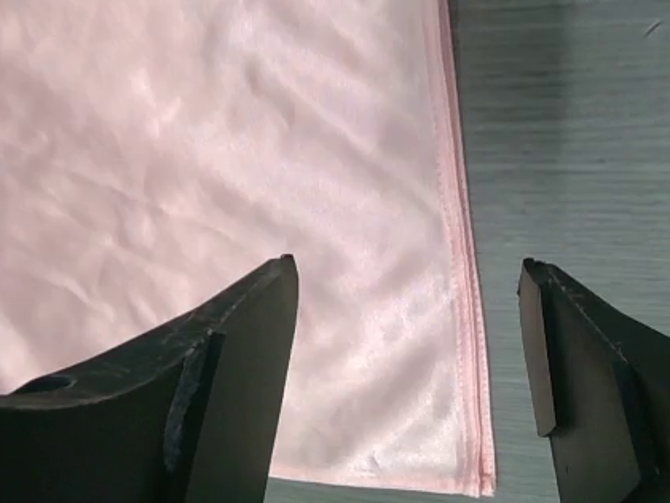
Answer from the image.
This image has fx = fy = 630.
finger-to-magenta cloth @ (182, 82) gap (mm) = 125
